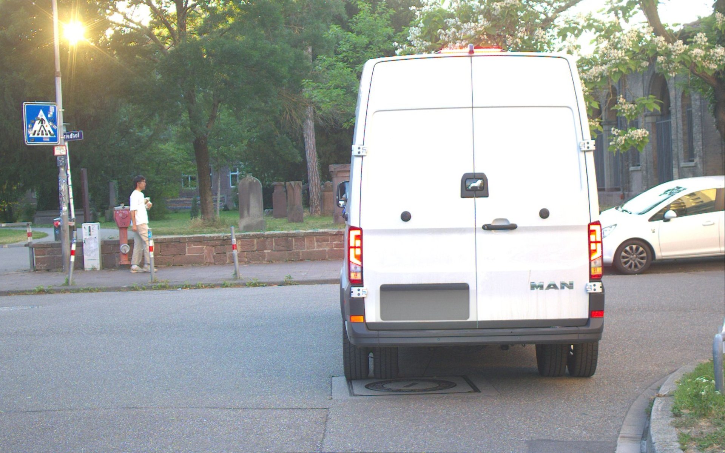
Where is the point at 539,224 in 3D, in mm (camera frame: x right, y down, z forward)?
(1299, 14, 9398)

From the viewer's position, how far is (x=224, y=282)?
22.9 meters

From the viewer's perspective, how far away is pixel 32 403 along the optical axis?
9840 mm

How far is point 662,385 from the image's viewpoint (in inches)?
415

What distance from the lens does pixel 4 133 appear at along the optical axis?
6624cm

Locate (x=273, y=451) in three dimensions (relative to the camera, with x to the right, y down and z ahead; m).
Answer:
(-0.53, 1.40, 7.94)

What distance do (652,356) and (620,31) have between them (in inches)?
473

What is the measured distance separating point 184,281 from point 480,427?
1491 cm

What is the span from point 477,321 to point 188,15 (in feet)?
145

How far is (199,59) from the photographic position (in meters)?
40.4

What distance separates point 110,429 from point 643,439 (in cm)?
350

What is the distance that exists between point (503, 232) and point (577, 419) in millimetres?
1421

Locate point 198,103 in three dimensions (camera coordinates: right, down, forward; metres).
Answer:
(-5.19, -3.78, 41.52)

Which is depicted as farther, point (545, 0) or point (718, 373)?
point (545, 0)

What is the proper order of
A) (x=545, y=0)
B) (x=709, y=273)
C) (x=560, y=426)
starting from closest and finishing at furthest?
(x=560, y=426), (x=709, y=273), (x=545, y=0)

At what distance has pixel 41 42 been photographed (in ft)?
134

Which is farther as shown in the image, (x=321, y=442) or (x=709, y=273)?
(x=709, y=273)

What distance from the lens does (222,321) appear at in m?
15.8

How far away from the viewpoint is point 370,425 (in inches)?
347

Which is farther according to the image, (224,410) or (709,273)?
(709,273)

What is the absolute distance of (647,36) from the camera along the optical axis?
22.6 metres

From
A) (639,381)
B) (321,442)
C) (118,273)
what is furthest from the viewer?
(118,273)

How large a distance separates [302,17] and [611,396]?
40.6 meters
